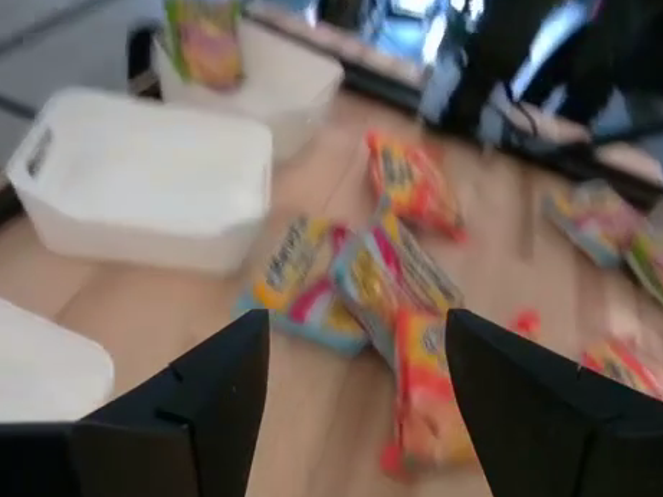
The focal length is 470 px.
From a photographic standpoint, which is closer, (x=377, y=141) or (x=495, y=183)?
(x=377, y=141)

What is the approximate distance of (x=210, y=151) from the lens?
453 millimetres

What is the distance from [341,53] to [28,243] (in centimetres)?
55.1

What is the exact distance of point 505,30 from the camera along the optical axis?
59.2 centimetres

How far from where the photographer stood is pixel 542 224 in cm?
60.7

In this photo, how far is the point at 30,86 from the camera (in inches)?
68.91

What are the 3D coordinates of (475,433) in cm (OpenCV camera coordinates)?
(2.8, 3.7, 9.3)

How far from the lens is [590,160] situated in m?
0.722

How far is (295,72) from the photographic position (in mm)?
599

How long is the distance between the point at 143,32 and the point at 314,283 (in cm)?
42.9

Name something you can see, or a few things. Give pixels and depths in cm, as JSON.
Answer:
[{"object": "white bin", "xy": [269, 73], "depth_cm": 61.4}]

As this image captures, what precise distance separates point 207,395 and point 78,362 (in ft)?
0.822

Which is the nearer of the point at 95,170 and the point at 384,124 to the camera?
the point at 95,170

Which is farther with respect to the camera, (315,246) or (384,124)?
(384,124)

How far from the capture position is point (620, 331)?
0.509 m

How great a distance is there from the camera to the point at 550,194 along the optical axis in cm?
62.5

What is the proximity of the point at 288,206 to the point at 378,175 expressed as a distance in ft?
0.366

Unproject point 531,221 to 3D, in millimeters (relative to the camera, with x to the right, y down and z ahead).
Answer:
(256, -34, 605)
